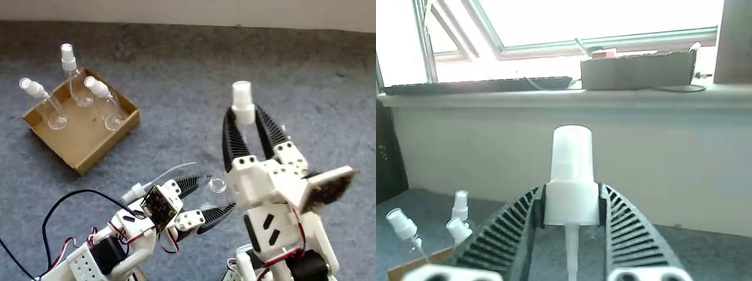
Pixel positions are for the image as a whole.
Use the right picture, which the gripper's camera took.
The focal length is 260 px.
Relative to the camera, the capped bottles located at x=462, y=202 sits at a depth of 0.395 meters.
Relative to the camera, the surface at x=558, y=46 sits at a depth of 0.861 meters.
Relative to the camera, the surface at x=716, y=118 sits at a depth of 0.430 meters.
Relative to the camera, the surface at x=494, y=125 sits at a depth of 0.591 meters.
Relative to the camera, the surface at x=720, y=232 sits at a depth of 0.486 meters.
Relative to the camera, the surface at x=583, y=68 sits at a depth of 0.448 meters.
